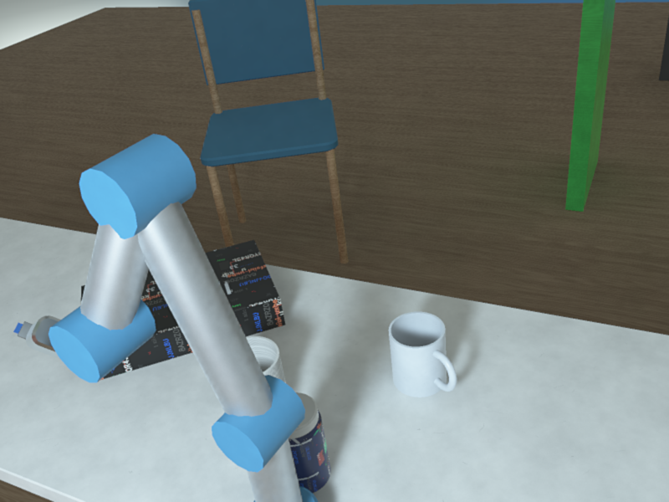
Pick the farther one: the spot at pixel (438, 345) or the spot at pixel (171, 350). The spot at pixel (171, 350)
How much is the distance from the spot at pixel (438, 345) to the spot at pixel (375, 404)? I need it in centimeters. Approximately 12.1 cm
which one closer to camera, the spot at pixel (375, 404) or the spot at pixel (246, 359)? The spot at pixel (246, 359)
